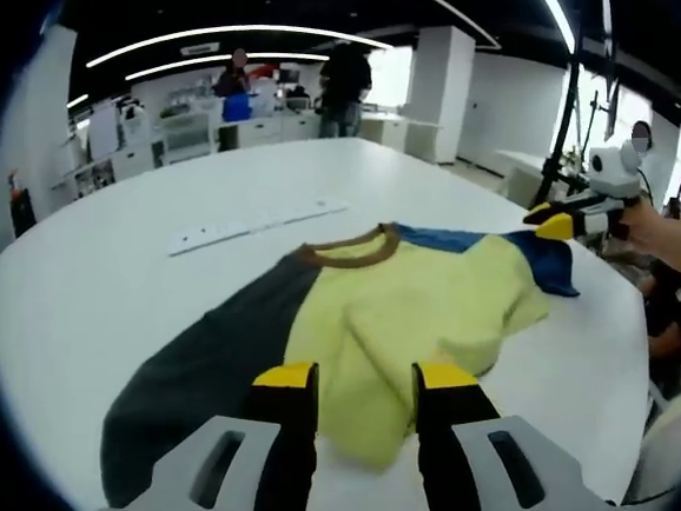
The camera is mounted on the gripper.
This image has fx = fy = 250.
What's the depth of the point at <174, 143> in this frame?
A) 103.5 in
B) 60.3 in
B) 60.3 in
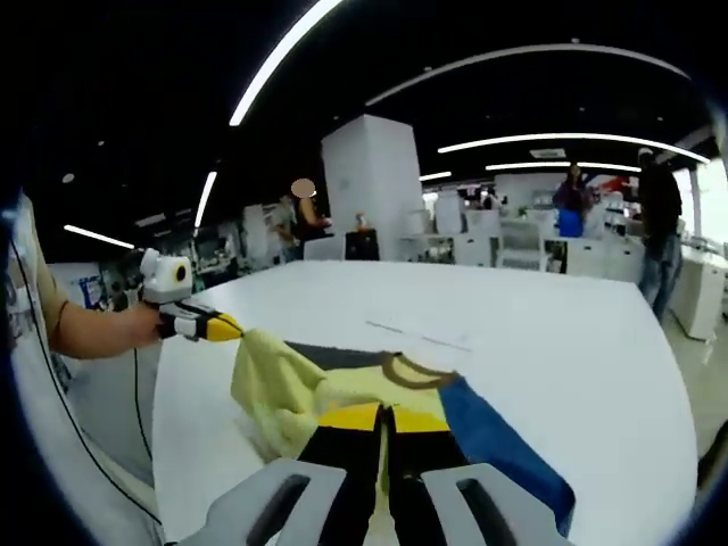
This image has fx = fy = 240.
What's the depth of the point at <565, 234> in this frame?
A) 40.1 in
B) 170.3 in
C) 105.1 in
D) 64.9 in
D) 64.9 in
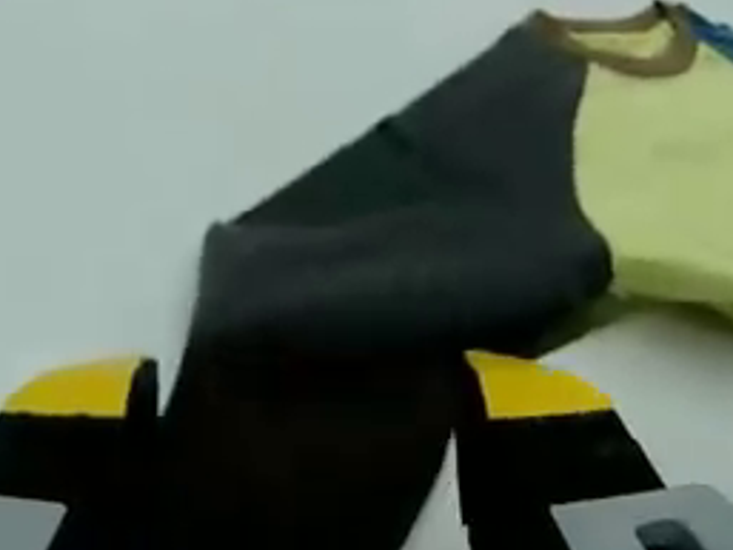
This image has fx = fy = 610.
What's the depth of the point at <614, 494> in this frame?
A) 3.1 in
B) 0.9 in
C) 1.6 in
A) 3.1 in
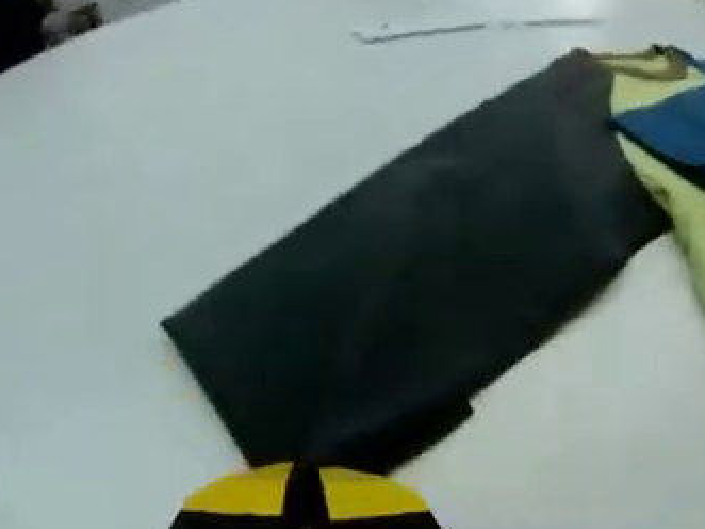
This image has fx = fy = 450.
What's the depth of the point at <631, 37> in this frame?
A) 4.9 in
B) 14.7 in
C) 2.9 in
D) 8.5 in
B) 14.7 in
